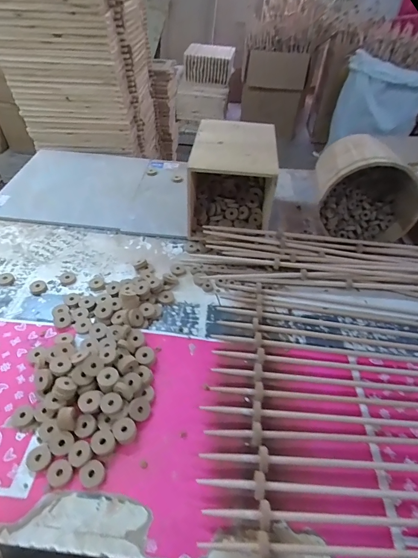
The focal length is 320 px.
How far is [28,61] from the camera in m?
1.027

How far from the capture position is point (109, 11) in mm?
1088

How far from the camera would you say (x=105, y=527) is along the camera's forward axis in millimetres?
418

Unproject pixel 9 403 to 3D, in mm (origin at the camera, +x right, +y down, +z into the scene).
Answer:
(-338, 210, 530)

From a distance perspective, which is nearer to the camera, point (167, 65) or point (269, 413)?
point (269, 413)

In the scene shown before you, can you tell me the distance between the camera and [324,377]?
0.580 metres

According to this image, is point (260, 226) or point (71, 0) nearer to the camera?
point (260, 226)

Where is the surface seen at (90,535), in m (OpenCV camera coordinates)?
(-0.157, 0.340, 0.410)

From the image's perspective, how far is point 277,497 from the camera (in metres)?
0.444

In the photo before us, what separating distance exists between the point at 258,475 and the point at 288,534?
0.078 metres

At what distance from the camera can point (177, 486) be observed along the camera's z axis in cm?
45.7

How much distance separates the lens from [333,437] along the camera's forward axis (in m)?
0.497

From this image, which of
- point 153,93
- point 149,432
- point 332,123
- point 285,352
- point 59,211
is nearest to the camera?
point 149,432

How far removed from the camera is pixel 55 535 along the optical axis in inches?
16.17

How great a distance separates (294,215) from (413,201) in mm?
294

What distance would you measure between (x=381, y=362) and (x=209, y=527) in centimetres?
41.0

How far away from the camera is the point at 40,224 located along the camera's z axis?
86.6cm

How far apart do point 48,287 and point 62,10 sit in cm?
81.7

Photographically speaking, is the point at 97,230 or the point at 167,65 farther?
the point at 167,65

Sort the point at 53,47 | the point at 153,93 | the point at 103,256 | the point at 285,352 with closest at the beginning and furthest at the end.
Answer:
the point at 285,352
the point at 103,256
the point at 53,47
the point at 153,93

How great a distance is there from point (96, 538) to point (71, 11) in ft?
4.096

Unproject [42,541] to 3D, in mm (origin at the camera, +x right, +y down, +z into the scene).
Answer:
(-220, 346, 407)

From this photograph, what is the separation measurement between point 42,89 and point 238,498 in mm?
1281
